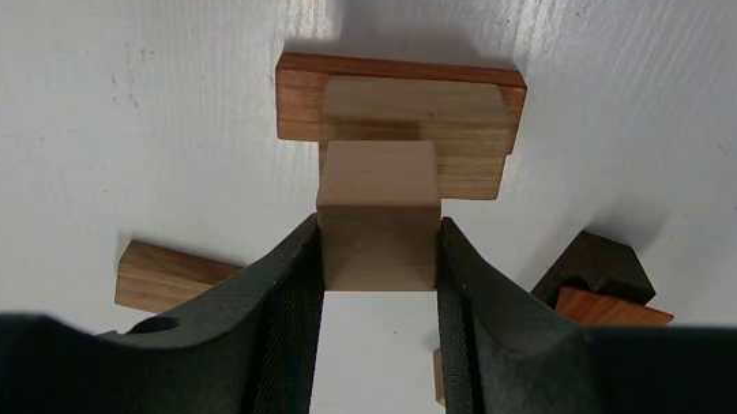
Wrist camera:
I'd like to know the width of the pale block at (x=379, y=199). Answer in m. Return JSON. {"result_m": 0.029}
